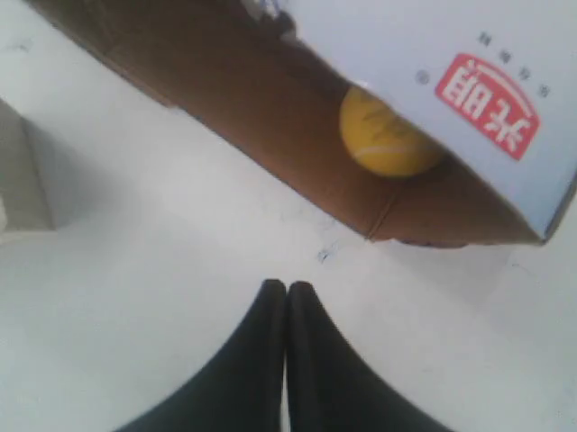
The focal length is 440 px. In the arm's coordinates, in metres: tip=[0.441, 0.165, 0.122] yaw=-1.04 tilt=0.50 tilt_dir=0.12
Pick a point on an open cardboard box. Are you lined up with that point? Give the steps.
Open cardboard box: pixel (253, 100)
Going straight down, the gripper lands at: (235, 279)
Offset right in the image ≈ 0.006 m
Offset up in the image ≈ 0.093 m
Image right, in the arm's axes = (cos(yaw), sin(yaw)) = (cos(-1.04), sin(-1.04)) = (0.506, -0.862)
Image up, in the arm's axes = (-sin(yaw), cos(yaw)) = (0.862, 0.506)
Move = offset right × image right + offset up × image up = 0.006 × (0.506, -0.862) + 0.093 × (0.862, 0.506) = (0.083, 0.042) m
New position = tip + move = (0.441, 0.165) + (0.083, 0.042) = (0.524, 0.207) m
Length of the move = √(0.083² + 0.042²) = 0.093 m
Lined up (within 0.02 m)? 0.093 ≥ 0.02, so no
